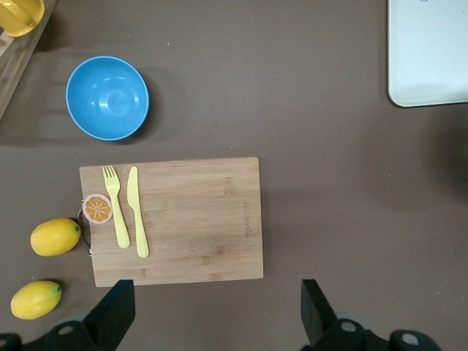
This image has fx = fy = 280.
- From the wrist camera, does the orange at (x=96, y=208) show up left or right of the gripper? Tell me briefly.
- Looks like left.
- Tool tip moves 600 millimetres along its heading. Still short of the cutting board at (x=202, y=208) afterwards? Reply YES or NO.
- NO
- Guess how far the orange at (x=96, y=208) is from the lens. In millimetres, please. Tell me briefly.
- Depth: 524 millimetres.
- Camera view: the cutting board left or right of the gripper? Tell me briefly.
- For the cutting board, it's left.
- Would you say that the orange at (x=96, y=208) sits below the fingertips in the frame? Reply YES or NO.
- NO.
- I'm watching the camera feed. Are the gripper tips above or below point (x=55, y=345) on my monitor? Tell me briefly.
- The gripper tips appear above point (x=55, y=345) in the image.
